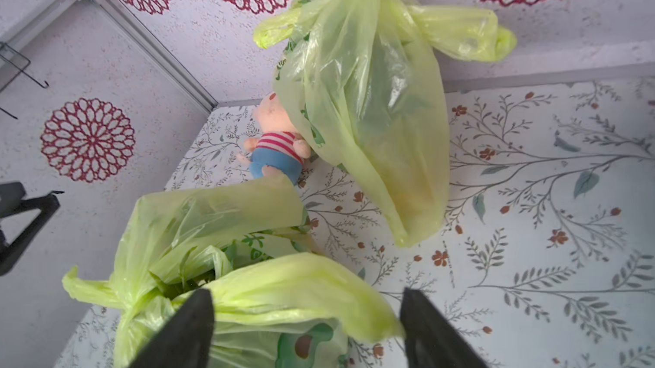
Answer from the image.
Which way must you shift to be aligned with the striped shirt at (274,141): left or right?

Left

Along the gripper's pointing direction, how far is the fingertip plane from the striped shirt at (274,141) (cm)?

Approximately 34.7 cm

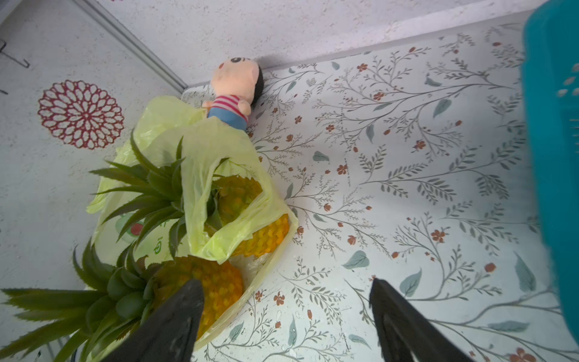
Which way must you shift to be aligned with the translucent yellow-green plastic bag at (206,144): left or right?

Left

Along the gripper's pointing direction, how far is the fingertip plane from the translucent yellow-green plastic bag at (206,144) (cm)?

Approximately 12.2 cm

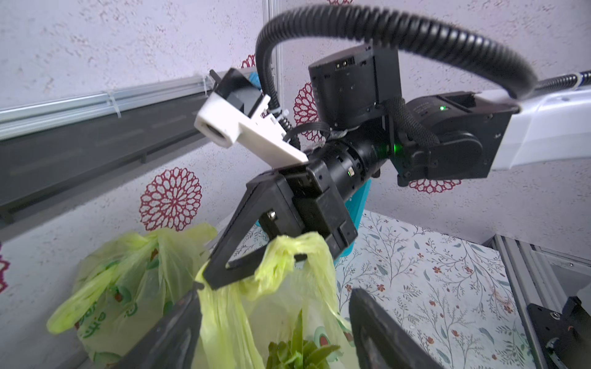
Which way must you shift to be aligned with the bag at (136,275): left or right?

Left

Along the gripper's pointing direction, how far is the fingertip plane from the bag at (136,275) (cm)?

Approximately 13.2 cm

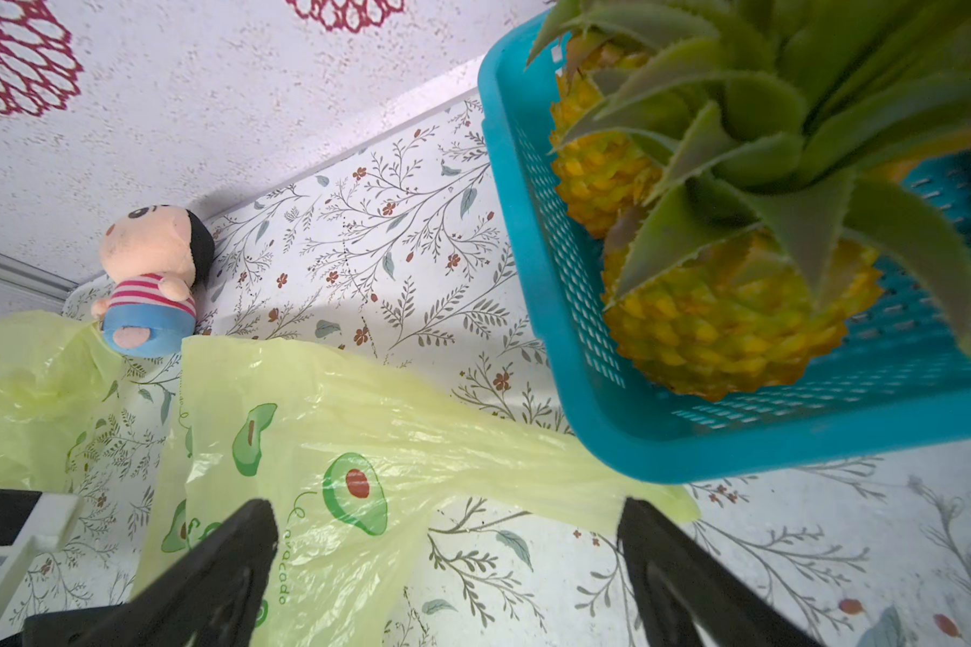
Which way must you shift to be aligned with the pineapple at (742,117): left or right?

Right

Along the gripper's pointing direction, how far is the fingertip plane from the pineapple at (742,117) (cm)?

Approximately 3.7 cm

